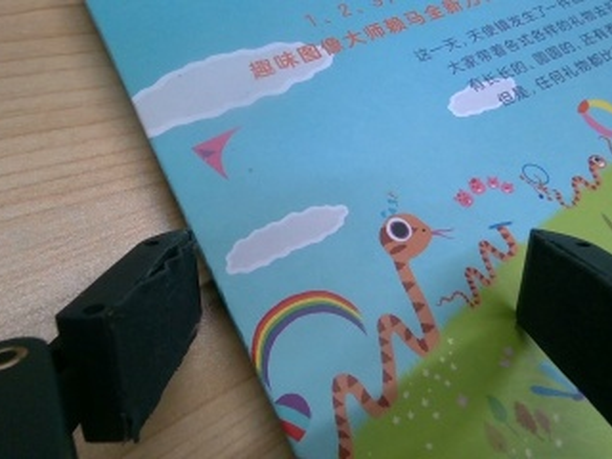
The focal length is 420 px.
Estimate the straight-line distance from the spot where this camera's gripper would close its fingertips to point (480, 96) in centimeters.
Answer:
5.8

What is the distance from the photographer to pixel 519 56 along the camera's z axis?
124 millimetres

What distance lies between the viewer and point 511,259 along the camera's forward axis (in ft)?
0.32

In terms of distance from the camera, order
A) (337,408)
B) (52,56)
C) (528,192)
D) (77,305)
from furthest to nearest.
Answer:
(52,56)
(528,192)
(337,408)
(77,305)

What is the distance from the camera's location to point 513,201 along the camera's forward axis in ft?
0.33

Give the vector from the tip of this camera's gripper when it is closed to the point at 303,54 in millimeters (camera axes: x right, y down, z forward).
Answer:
(-14, -56, 1)

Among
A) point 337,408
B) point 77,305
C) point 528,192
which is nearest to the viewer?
point 77,305

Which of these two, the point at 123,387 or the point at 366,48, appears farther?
the point at 366,48

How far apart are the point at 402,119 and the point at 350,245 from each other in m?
0.04

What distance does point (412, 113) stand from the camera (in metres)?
0.11

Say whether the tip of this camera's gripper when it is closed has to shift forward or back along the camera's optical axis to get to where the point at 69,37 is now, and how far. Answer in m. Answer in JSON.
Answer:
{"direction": "forward", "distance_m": 0.022}

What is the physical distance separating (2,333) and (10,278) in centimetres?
1.3

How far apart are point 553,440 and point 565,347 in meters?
0.02

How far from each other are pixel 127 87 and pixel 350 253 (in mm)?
71

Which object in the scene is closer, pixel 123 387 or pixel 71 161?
pixel 123 387

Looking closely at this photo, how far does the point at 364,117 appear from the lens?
0.11 meters

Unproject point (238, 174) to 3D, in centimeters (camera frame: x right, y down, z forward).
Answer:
(-1.6, -1.3, 9.9)

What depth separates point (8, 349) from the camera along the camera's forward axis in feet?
0.19

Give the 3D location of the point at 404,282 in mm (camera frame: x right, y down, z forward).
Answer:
(22, 12, 92)

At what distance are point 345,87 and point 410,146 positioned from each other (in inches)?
0.94

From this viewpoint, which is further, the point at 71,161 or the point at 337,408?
the point at 71,161

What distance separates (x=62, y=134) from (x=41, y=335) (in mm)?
56

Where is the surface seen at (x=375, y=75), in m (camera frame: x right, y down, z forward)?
(0.019, -0.042, 0.113)

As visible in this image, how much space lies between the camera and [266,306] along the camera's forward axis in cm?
8.8

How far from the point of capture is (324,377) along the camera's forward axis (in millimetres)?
84

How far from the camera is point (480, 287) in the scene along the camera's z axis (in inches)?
3.66

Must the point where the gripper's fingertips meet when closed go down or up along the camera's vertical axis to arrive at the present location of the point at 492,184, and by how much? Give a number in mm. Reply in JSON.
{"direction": "up", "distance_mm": 19}
